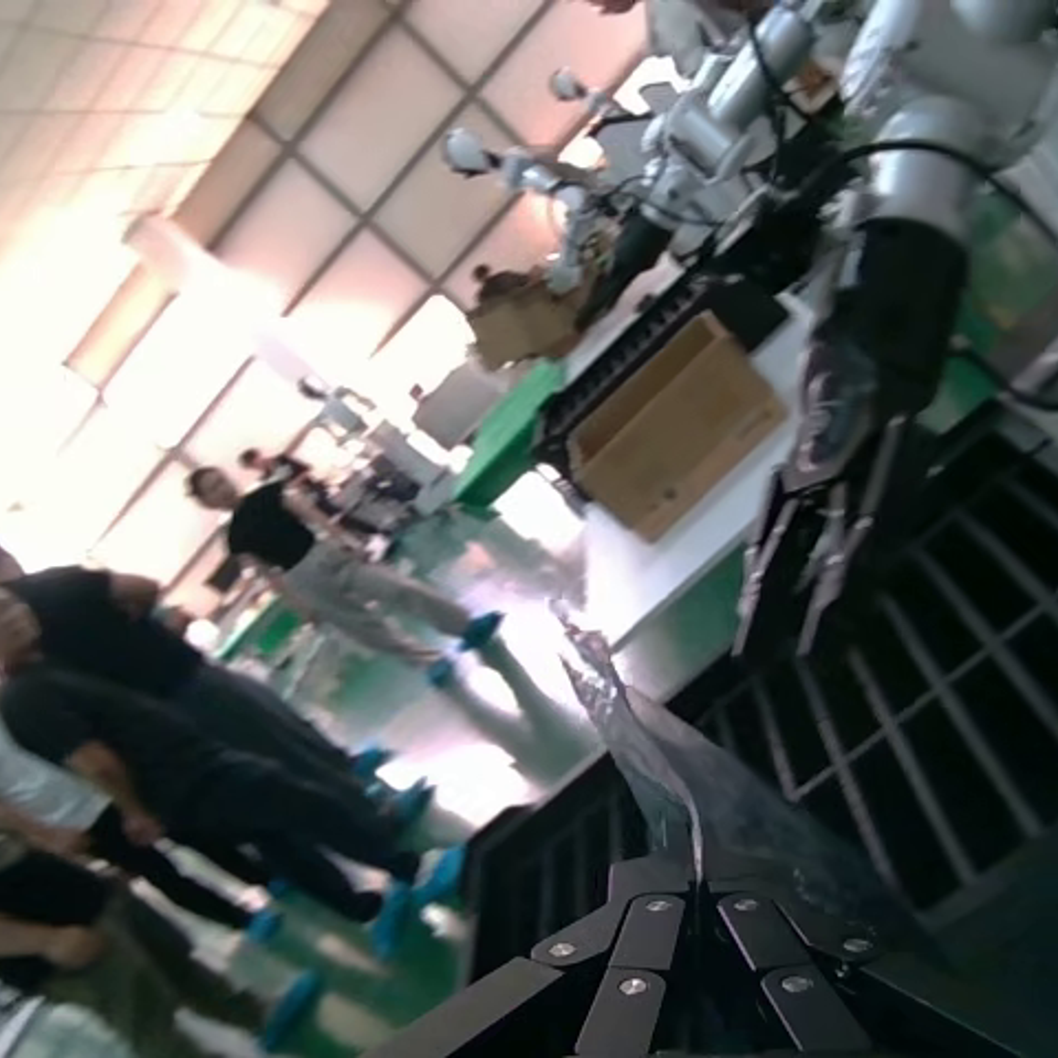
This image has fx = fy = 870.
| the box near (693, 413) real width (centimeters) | 30 |
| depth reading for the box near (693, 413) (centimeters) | 127 |
